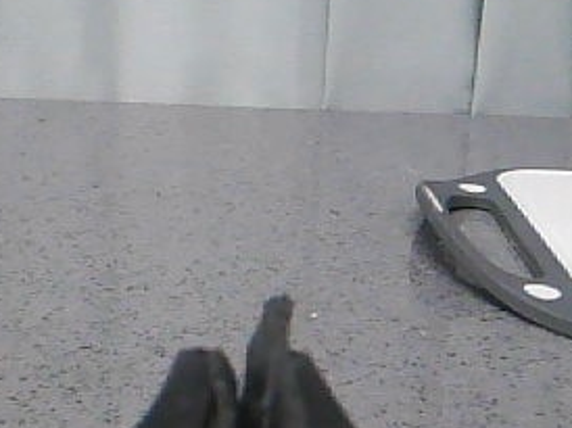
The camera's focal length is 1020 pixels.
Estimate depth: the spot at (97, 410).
Somewhere near 34.2 cm.
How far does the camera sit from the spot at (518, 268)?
That's 48.4 cm.
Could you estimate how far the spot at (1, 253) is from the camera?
Depth: 47.3 cm.
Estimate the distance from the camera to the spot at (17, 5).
The spot at (17, 5) sits about 76.0 cm away.
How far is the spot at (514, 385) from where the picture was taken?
I'd say 37.4 cm.
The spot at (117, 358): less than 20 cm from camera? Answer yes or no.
no
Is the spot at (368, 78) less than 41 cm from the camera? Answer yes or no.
no
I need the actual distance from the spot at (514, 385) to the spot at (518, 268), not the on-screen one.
About 11.9 cm.
